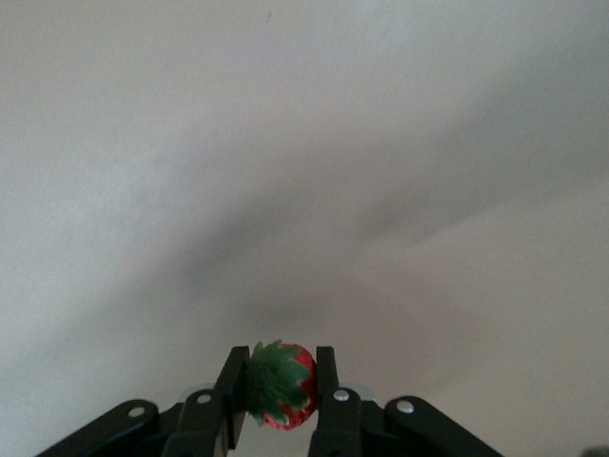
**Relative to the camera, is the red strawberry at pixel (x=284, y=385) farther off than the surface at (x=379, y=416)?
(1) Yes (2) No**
(1)

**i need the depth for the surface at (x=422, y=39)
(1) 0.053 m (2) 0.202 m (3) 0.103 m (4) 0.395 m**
(2)

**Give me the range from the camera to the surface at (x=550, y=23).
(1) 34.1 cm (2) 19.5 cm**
(2)

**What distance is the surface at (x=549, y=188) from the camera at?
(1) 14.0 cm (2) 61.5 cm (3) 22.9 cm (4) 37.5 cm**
(3)

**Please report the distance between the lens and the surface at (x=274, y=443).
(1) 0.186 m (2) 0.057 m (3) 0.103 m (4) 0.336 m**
(4)

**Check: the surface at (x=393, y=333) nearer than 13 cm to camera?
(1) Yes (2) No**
(2)

